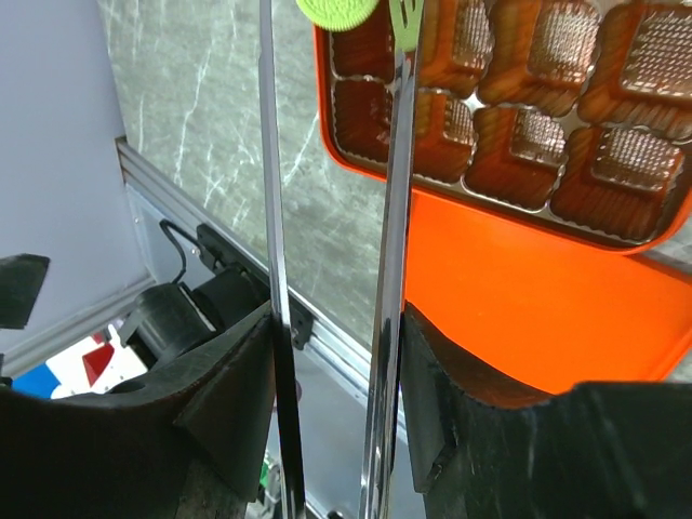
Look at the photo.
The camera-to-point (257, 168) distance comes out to 41.3 centimetres.
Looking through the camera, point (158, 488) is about 6.3 centimetres away.
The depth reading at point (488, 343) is 32.1 centimetres.
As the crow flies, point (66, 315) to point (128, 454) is 79.5 centimetres.
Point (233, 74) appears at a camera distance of 37.0 centimetres.
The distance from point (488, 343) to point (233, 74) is 31.1 centimetres.
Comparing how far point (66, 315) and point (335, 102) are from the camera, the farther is point (66, 315).
